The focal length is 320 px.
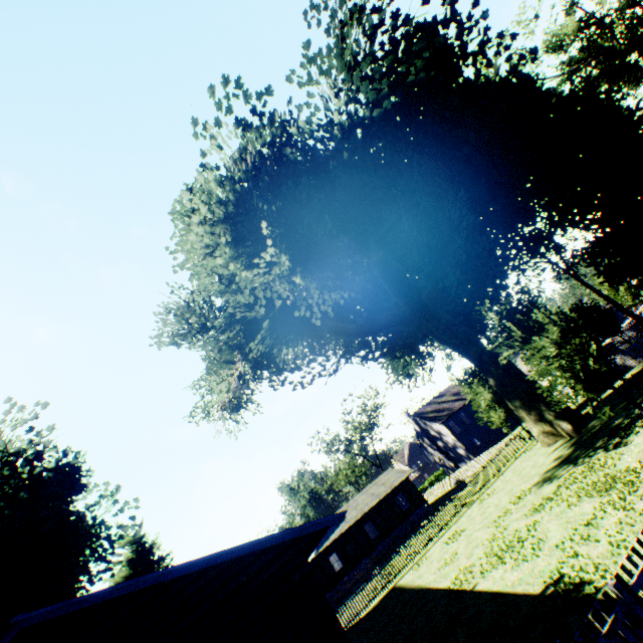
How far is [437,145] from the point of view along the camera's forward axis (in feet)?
59.5

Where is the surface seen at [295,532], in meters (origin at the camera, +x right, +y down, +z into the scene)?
(-0.59, 4.90, 7.45)

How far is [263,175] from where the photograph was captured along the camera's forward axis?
66.0 feet

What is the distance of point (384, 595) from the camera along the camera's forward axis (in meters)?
21.0

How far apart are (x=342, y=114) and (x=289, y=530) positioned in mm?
17439

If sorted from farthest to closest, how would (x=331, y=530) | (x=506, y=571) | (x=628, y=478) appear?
(x=506, y=571) > (x=628, y=478) > (x=331, y=530)

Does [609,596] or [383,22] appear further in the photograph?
[383,22]

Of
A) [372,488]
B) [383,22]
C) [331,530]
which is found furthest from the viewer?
[372,488]

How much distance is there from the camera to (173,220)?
1906 centimetres

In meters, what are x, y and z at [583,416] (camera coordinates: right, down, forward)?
(17.69, 6.42, 21.73)

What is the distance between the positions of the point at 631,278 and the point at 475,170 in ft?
49.9

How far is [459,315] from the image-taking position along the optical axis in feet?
108

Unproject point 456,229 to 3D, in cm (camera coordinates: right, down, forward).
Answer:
(1032, -702, 2456)

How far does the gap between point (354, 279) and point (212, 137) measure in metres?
16.8

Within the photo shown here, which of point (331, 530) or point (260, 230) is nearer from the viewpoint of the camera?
point (331, 530)

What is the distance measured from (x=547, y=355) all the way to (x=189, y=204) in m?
17.7

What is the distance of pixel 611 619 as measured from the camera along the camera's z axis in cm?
459

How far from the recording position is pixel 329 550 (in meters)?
35.1

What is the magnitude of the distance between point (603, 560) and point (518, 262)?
111 feet

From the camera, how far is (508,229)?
2786 cm

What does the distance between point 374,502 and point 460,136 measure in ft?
122

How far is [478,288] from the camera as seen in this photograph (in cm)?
2147

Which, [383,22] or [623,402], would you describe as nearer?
[383,22]
